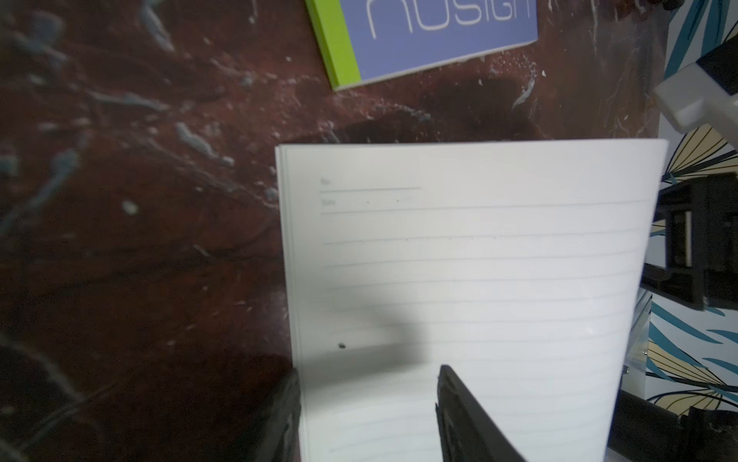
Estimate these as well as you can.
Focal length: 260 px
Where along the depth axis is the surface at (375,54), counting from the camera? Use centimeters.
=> Roughly 9.7 centimeters from the viewpoint.
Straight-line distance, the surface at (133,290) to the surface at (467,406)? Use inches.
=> ~3.8 inches
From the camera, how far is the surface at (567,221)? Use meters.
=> Its depth is about 0.104 meters.
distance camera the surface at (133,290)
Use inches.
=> Roughly 2.7 inches from the viewpoint.
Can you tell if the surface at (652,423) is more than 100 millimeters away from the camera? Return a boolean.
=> true
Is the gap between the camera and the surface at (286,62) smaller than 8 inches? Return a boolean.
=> true
